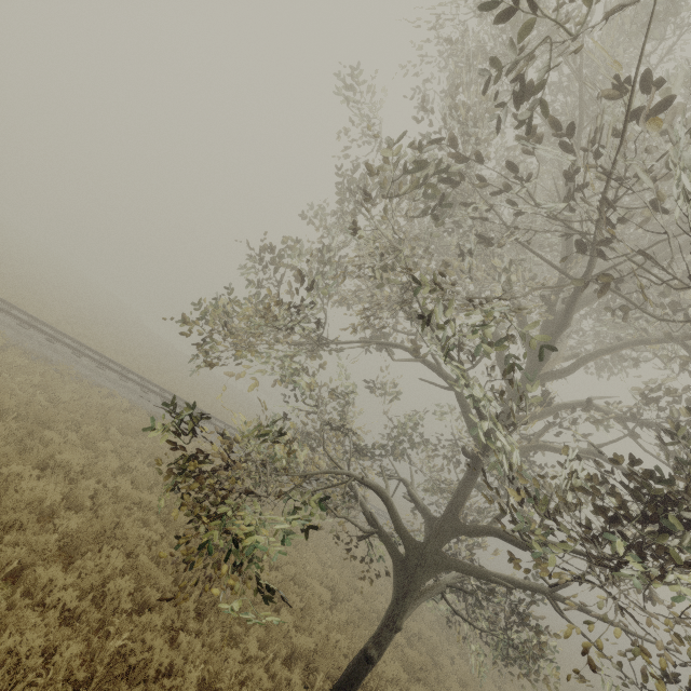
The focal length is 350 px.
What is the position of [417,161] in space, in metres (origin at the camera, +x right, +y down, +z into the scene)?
(0.95, -2.42, 4.55)

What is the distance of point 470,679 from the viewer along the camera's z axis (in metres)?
11.4

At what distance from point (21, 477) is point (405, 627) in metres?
12.9

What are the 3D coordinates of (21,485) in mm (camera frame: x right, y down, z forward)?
(-6302, 2716, 6711)

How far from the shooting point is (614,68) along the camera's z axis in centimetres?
283

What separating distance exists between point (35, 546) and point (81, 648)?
2304 mm

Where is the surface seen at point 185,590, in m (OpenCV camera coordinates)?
(-3.60, 5.50, 7.77)

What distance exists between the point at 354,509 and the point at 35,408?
30.3ft

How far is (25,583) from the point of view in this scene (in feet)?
18.0

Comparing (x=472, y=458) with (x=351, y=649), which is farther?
(x=351, y=649)

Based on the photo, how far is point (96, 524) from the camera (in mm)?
6922

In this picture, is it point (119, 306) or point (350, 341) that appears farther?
point (119, 306)

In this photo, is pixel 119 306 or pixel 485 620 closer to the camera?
pixel 485 620

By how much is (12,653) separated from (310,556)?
9.86m

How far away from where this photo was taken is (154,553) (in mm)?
7672

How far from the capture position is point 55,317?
2042 cm

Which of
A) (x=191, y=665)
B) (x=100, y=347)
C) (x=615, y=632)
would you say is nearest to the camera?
(x=615, y=632)

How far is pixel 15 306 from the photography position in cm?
1553

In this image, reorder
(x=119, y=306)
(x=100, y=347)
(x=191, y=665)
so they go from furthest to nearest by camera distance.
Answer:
(x=119, y=306), (x=100, y=347), (x=191, y=665)

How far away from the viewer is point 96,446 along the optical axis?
33.2ft

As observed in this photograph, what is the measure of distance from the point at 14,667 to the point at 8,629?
49 centimetres

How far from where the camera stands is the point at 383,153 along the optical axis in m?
4.36
